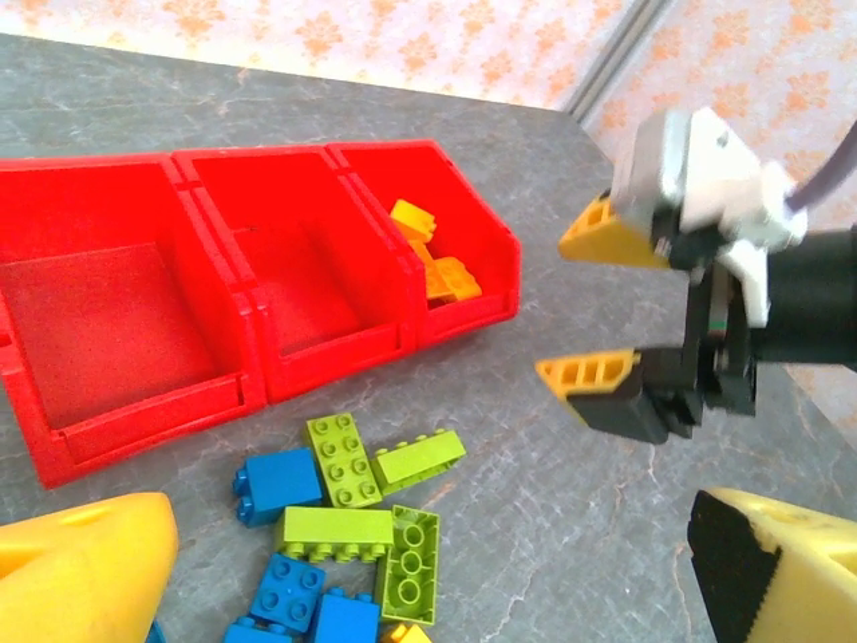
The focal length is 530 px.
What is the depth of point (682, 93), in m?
0.79
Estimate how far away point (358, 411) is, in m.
0.39
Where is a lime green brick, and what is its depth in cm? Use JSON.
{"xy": [411, 462], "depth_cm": 34.1}
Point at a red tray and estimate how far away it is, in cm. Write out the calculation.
Position in the image: (189, 288)
Edges: (200, 150), (292, 396)
Apparent size = √((292 - 200)² + (396 - 150)²) = 263 px
Physical size ≈ 18.4 cm
Depth = focal length · physical size / apparent size = 530 · 18.4 / 263 = 37.1 cm
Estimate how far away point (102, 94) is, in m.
0.48
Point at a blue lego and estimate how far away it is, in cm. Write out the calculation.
Position in the image: (275, 481)
Edges: (237, 495), (319, 478)
Apparent size = √((319 - 237)² + (495 - 478)²) = 84 px
Physical size ≈ 4.7 cm
Depth = focal length · physical size / apparent size = 530 · 4.7 / 84 = 29.7 cm
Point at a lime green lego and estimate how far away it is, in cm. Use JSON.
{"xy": [406, 582], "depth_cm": 30.7}
